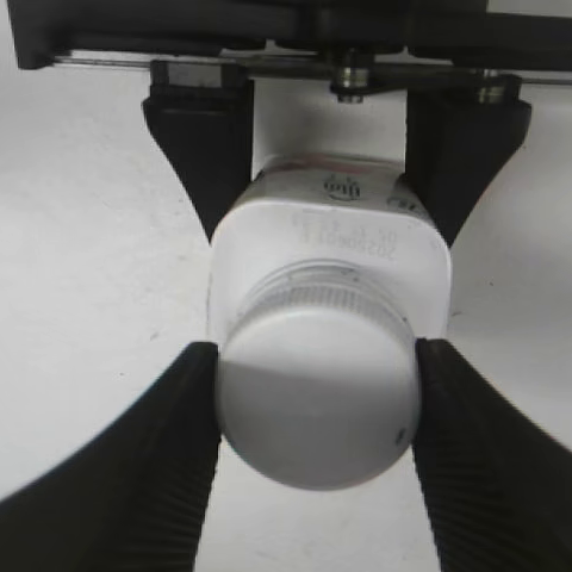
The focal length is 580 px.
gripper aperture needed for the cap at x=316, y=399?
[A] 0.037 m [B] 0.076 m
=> [A]
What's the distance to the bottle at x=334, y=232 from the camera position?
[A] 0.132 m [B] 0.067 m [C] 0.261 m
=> [A]
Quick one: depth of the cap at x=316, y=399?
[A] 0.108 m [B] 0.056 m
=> [A]
